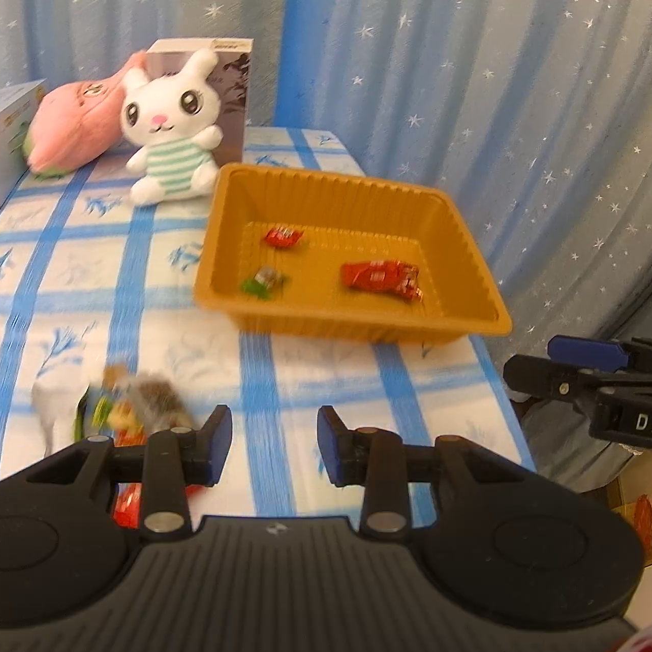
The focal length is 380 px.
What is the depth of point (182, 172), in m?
0.415
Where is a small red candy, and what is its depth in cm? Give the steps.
Location: (282, 236)
Edge pixels: (265, 235), (299, 241)
Span in the image = √((299 − 265)² + (241 − 235)²) = 35 px
Actual span ≈ 3.7 cm
Depth = focal length × actual span / span in the image = 380 × 3.7 / 35 = 40.2 cm
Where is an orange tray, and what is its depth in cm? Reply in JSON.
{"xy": [479, 284], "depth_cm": 33.5}
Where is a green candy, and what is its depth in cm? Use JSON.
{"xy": [260, 281], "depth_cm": 35.9}
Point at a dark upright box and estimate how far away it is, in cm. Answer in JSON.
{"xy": [230, 86], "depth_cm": 42.1}
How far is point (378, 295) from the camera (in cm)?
38.5
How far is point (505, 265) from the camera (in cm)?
87.9
